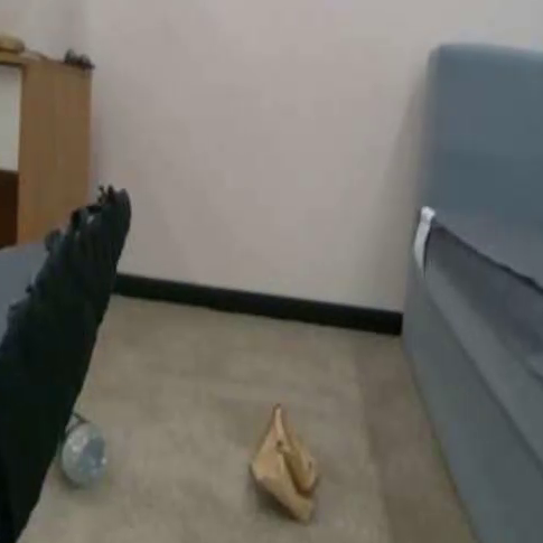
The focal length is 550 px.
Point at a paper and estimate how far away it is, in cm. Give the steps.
Pixel: (284, 468)
Edges: (262, 436), (312, 514)
Size in pixels = √((312 - 262)² + (514 - 436)²) = 93 px
Physical size ≈ 13.1 cm
Depth = focal length × physical size / size in pixels = 550 × 13.1 / 93 = 77.5 cm
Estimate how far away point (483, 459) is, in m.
0.709
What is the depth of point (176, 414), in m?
0.966
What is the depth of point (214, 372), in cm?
113.4
